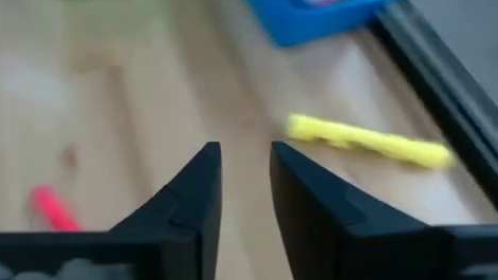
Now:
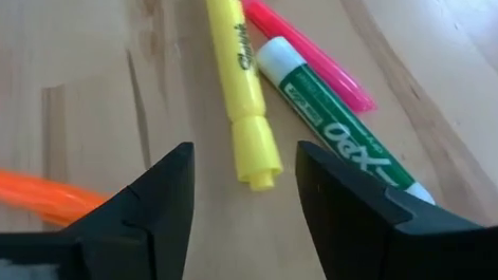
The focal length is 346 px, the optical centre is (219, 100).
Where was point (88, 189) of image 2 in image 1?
out of view
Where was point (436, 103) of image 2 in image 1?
hidden
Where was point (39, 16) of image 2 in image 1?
out of view
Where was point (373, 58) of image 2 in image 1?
hidden
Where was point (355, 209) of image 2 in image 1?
on the gripper
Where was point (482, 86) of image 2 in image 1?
[231, 260]
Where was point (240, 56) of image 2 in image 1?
hidden
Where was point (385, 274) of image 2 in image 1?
on the gripper
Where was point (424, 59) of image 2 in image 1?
hidden
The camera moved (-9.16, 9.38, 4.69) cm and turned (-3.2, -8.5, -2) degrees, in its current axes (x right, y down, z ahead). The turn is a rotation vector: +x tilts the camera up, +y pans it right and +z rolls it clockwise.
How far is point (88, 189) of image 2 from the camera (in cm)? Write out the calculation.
Same point in image 1: out of view, so can't triangulate
Depth by eye: about 14.3 cm
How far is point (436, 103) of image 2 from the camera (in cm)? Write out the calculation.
Same point in image 1: hidden, so can't triangulate
Depth by eye: about 16.1 cm
